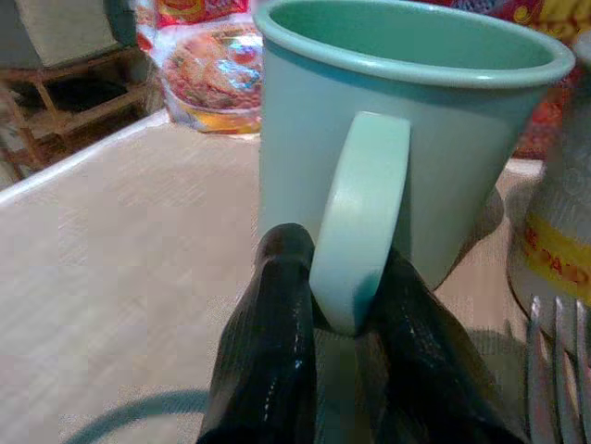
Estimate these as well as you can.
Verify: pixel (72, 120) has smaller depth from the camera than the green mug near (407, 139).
nope
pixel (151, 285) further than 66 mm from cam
yep
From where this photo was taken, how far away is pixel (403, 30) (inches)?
Maybe 6.0 in.
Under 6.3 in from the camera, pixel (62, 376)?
yep
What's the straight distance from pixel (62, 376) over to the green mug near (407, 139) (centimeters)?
It's about 11.9 cm.
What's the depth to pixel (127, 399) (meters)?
I'd say 0.106 m.
